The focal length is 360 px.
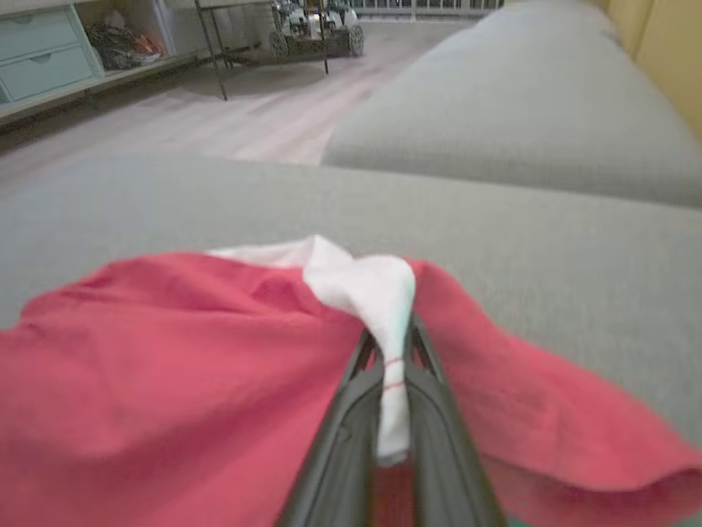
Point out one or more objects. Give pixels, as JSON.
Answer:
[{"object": "white band", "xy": [374, 293]}]

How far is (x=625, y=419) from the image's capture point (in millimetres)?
112

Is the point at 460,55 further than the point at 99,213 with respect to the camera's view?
Yes

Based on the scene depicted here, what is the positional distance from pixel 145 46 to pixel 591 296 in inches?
99.61

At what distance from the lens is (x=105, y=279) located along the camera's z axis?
0.201 metres

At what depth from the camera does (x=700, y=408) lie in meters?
0.136

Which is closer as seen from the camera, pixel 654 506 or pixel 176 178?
pixel 654 506

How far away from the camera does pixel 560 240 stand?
0.232 m

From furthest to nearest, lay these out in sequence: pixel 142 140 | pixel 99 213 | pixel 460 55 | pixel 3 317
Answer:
pixel 142 140, pixel 460 55, pixel 99 213, pixel 3 317

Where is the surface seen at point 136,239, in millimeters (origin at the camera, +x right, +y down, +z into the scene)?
(-157, -17, 283)

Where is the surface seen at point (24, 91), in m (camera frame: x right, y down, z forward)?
(-1.360, -0.720, 1.588)

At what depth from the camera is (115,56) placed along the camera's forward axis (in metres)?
1.934

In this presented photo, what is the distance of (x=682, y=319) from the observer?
0.171 meters

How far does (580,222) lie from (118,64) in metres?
2.399

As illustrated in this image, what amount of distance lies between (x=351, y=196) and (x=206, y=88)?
2187 millimetres

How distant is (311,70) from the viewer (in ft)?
7.317

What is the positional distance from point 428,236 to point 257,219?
131 mm

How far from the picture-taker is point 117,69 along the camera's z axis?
1.937 m
